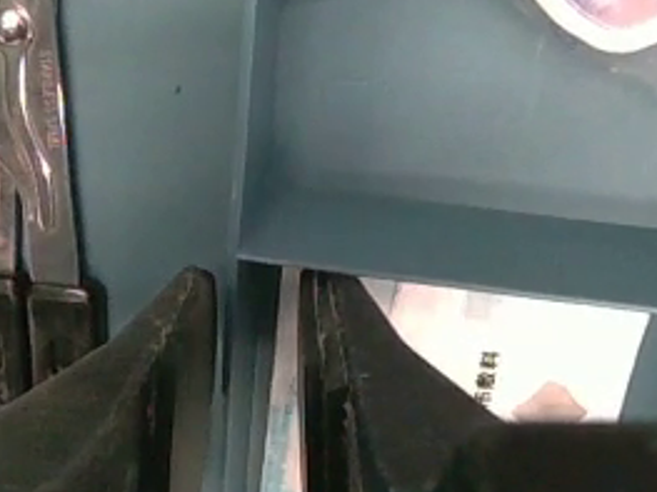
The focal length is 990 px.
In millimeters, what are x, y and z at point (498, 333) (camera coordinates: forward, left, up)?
(160, -27, -14)

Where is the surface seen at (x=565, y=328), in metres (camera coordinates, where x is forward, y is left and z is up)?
(0.158, -0.037, -0.013)

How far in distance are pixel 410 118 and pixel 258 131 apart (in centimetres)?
2.4

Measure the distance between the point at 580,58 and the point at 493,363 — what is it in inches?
2.05

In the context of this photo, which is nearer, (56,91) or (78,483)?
(78,483)

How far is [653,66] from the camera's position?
0.136 meters

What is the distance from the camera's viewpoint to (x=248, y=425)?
16.9 cm

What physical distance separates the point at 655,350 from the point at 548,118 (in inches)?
1.68

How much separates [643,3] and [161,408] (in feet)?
0.253

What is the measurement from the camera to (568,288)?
0.445 ft

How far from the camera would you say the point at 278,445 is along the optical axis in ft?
0.580

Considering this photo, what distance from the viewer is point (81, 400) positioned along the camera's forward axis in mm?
91

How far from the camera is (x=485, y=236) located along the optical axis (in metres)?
0.145

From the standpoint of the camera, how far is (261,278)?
15.1cm

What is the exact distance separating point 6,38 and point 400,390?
8.7cm

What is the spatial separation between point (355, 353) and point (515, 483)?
70mm

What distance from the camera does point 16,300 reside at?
164mm

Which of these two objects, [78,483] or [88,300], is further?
[88,300]

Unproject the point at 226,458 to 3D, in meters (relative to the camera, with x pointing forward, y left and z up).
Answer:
(0.166, 0.017, -0.035)

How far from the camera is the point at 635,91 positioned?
0.141 metres

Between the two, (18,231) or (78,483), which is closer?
(78,483)
